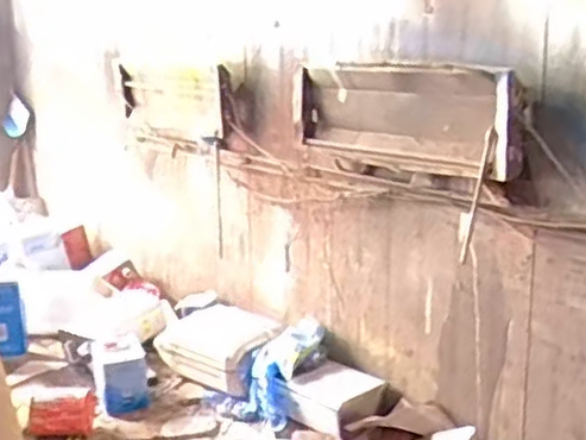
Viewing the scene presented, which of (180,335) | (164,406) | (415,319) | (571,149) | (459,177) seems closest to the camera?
(571,149)

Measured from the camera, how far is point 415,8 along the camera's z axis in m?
1.900

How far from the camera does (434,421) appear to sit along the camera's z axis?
5.522 feet

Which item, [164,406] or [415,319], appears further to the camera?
[164,406]

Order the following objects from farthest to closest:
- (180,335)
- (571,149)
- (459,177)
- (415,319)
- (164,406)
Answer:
(180,335) > (164,406) > (415,319) > (459,177) > (571,149)

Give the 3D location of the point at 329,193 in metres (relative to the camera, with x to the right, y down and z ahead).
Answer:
(0.085, -0.062, 1.867)

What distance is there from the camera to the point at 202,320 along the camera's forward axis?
227.9 centimetres

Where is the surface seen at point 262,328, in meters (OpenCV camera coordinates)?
(-0.082, 0.288, 2.146)

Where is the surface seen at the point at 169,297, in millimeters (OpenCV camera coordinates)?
(-391, 247, 2564)

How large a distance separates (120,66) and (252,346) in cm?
106.4

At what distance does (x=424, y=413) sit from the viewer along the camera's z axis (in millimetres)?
1691

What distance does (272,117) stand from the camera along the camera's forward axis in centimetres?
205.5

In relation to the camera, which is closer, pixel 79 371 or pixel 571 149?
pixel 571 149

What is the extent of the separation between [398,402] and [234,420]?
391 millimetres

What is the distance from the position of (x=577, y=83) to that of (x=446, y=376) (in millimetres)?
670

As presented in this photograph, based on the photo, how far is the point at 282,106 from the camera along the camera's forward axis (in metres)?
2.027

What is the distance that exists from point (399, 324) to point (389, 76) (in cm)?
54.6

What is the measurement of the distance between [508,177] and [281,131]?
726mm

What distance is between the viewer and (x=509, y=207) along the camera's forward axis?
1.475 metres

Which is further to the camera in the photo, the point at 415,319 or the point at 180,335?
the point at 180,335

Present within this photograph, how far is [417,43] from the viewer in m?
1.695

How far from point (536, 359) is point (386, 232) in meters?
0.419

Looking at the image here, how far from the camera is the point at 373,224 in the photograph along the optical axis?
1790 mm
